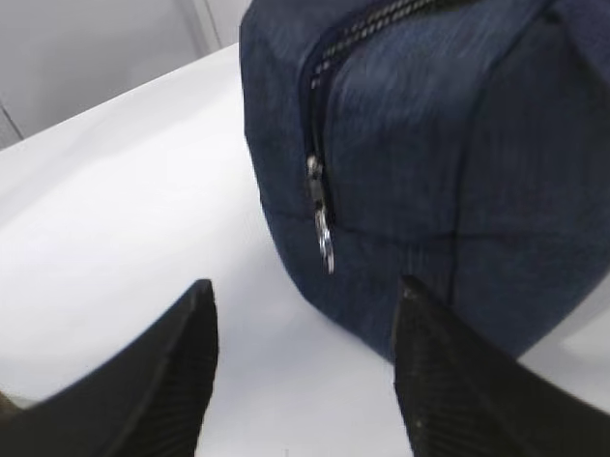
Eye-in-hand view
Q: Which is nearer to us in this shot, the lunch bag at x=459, y=170 or the zipper at x=319, y=141?
A: The lunch bag
Q: Pixel x=525, y=371 — depth?
A: 7.9 cm
Q: Which of pixel x=221, y=281 and pixel x=499, y=164 is the camera farther from?
A: Pixel x=221, y=281
